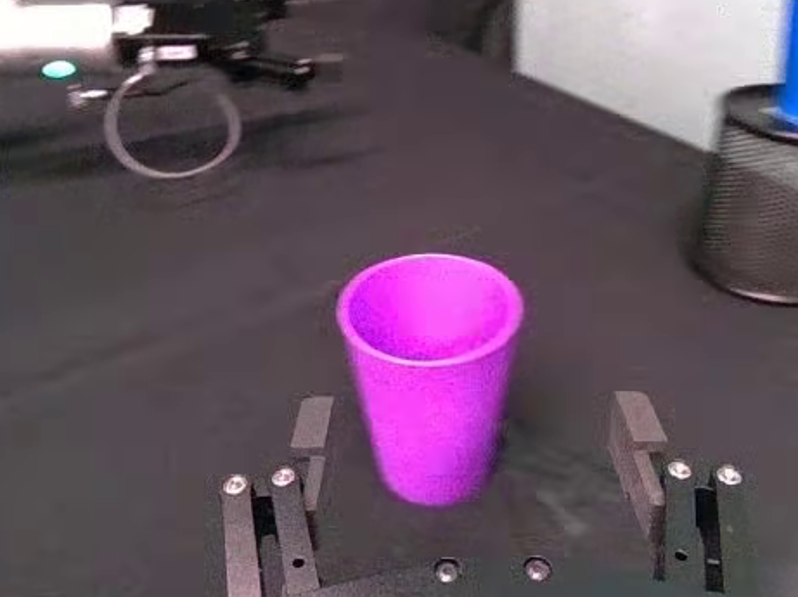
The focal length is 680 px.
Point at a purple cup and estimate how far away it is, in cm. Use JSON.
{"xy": [430, 376], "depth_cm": 21.2}
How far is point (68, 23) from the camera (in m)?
0.43
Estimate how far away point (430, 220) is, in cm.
45.8
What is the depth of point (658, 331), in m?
0.35
